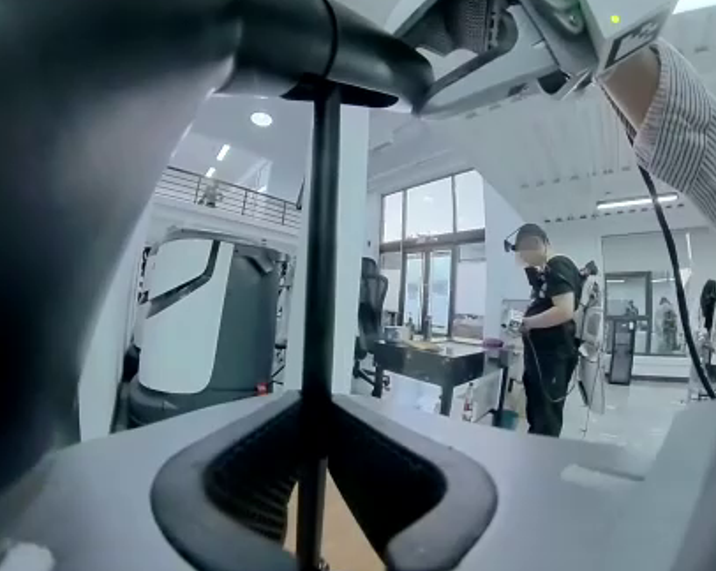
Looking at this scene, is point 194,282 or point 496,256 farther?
point 496,256

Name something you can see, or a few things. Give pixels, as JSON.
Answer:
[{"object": "person", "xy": [544, 330]}, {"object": "pole", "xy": [320, 275]}]

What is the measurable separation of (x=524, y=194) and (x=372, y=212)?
15.580 ft

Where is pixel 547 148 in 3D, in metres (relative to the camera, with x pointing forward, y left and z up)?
(2.595, -2.251, 1.522)

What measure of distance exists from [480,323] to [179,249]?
615.4cm

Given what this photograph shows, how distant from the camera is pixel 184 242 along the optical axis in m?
1.105

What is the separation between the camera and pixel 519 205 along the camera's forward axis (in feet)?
12.797

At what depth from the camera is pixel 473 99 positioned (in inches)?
5.55

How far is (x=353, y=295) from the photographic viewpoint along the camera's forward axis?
3.821 feet

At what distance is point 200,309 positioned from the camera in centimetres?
112.2

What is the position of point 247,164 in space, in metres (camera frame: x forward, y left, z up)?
(6.348, 2.930, 3.284)

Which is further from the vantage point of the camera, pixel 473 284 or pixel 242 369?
pixel 473 284

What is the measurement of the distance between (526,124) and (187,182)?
6747mm

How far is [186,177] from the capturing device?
211.25 inches

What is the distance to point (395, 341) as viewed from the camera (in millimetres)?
1556

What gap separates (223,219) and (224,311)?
5.449 meters

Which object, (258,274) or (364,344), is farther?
(364,344)

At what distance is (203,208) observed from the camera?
539.6cm
